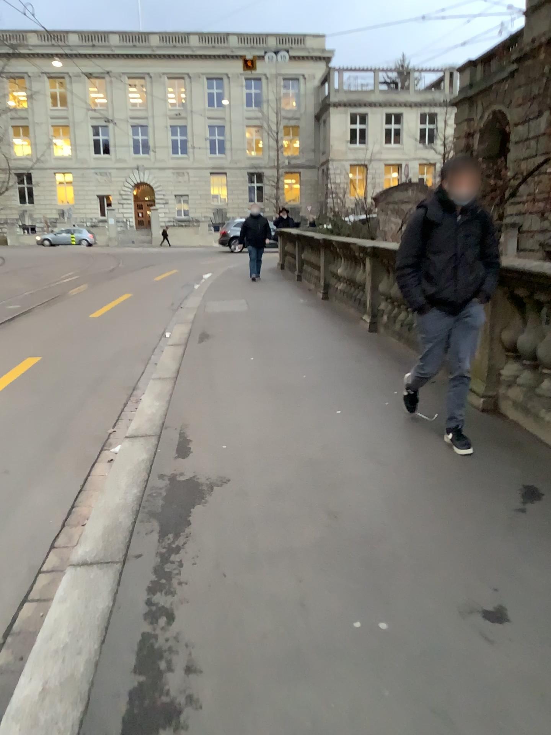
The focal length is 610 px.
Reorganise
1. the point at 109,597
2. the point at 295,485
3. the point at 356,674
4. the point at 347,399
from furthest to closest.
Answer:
the point at 347,399 → the point at 295,485 → the point at 109,597 → the point at 356,674

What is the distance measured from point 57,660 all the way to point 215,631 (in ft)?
1.78

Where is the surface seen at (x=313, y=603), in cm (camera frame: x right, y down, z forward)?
(15, 93, 231)

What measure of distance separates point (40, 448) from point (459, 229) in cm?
310

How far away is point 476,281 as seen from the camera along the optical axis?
357 cm

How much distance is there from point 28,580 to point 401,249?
2678 mm

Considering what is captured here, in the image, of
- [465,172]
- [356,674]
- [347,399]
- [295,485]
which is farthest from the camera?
[347,399]

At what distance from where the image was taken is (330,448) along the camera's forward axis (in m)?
3.82

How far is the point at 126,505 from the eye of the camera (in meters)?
3.19

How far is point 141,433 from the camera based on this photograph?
4.29 meters

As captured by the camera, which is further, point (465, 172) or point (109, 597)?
point (465, 172)

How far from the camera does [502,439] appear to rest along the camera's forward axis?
12.6 feet

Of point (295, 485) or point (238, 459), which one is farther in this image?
point (238, 459)

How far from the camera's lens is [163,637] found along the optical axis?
2162mm

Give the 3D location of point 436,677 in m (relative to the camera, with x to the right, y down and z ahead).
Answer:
(0.51, 1.01, 1.92)

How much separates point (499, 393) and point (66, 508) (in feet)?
9.80

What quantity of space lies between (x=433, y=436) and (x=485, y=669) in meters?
2.06

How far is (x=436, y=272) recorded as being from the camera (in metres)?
3.56

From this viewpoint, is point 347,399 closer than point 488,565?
No

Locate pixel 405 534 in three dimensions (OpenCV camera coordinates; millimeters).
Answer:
(594, 796, 2768)

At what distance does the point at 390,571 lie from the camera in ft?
8.18

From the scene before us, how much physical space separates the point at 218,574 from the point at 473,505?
1313mm

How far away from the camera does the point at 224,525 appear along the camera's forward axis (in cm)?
292
